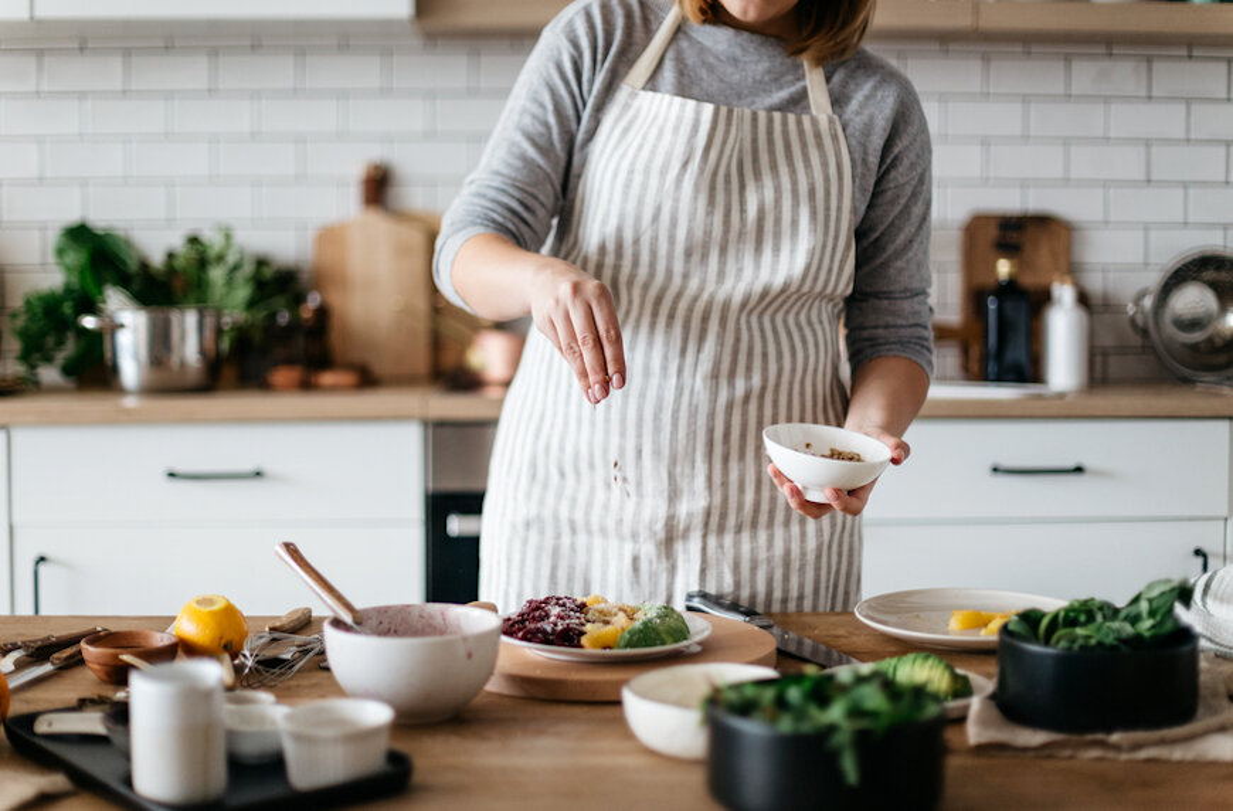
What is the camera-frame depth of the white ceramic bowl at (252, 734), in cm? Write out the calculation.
Edges: (224, 711), (286, 711)
Physical size across the line of sight ~ 4.1 cm
Size in pixels = 286 - 224 = 62 px
Focal length ~ 1230 px
Distance from the camera = focal length * physical size / size in pixels = 1230 * 4.1 / 62 = 81.3 cm
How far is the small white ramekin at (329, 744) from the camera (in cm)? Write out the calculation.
Edges: (278, 722), (393, 722)
Physical size across the line of sight ~ 7.4 cm
Size in pixels = 393 - 278 = 115 px
Distance from the camera = focal length * physical size / size in pixels = 1230 * 7.4 / 115 = 79.1 cm
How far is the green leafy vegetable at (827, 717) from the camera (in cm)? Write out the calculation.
Edges: (706, 701), (942, 711)
Physical size across the line of sight ~ 13.9 cm
Size in pixels = sqrt((942 - 706)**2 + (711 - 701)**2) = 236 px
Distance from the camera = focal length * physical size / size in pixels = 1230 * 13.9 / 236 = 72.4 cm
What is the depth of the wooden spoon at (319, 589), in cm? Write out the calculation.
Edges: (278, 542), (361, 629)
Physical size across the line of sight ~ 10.0 cm
Size in pixels = sqrt((361 - 278)**2 + (629 - 542)**2) = 120 px
Distance from the camera = focal length * physical size / size in pixels = 1230 * 10.0 / 120 = 102.5 cm
